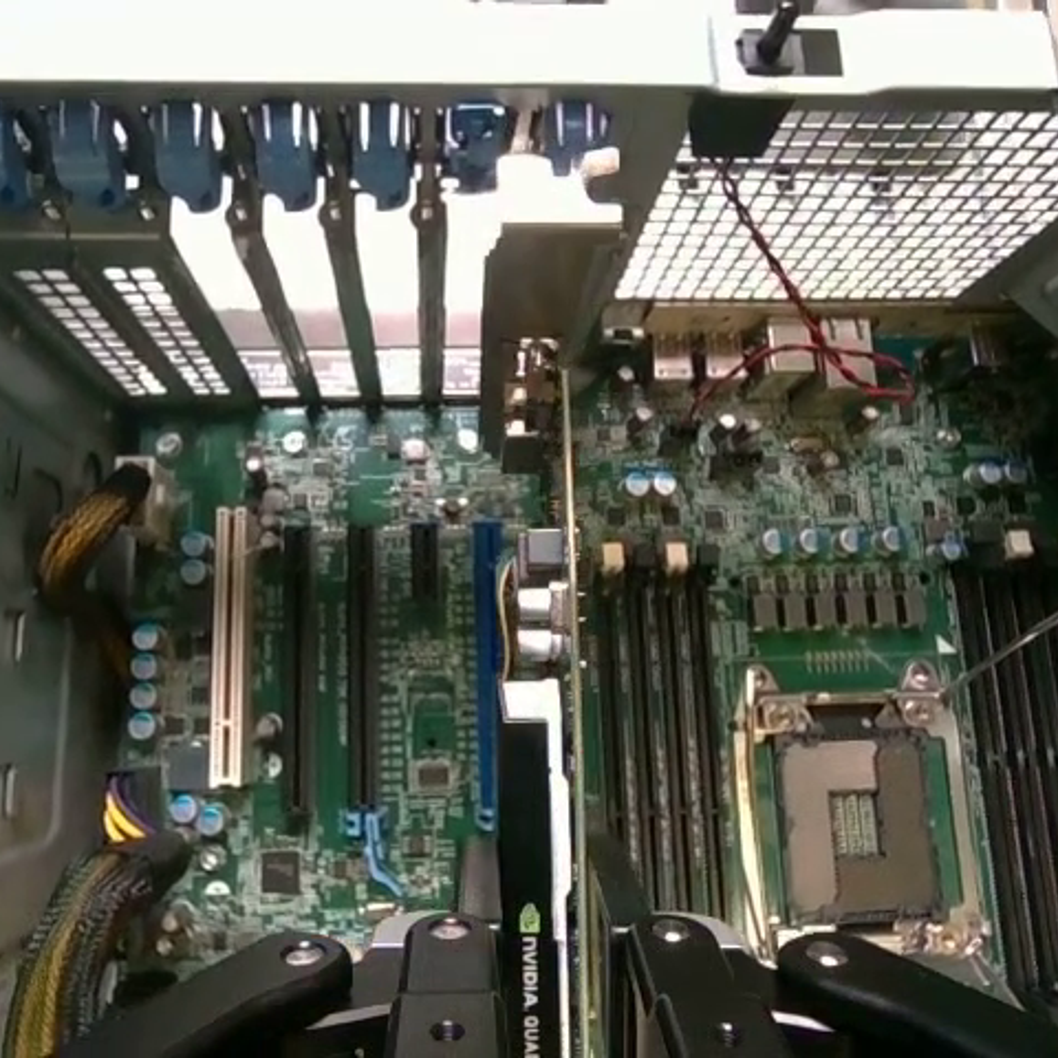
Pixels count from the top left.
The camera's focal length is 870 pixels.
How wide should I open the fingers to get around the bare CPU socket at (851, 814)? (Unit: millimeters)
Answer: 49 millimeters
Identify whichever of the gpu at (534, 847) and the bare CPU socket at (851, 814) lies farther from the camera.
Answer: The bare CPU socket
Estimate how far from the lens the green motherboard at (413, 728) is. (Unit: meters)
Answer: 0.276 meters
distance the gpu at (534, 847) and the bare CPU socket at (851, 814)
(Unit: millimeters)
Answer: 199 millimeters
